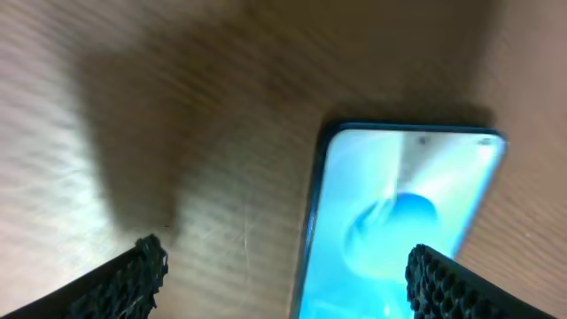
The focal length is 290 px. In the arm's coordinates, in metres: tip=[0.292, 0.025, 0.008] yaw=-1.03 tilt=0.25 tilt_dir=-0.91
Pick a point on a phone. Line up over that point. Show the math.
Phone: at (402, 175)
Going straight down, the gripper lands at: (271, 224)
Error right in the picture ~ 0.047 m
Error up in the picture ~ 0.021 m
Picture right, in the arm's axes = (cos(yaw), sin(yaw)) = (cos(-1.03), sin(-1.03)) = (0.515, -0.857)
Picture up, in the arm's axes = (-sin(yaw), cos(yaw)) = (0.857, 0.515)
Move = error right * picture right + error up * picture up = 0.047 * (0.515, -0.857) + 0.021 * (0.857, 0.515) = (0.042, -0.029) m
Target = tip + move = (0.292, 0.025) + (0.042, -0.029) = (0.334, -0.004) m
Distance to move = sqrt(0.042**2 + (-0.029)**2) = 0.051 m
Lined up before the move (within 0.02 m)? 0.051 >= 0.02, so no
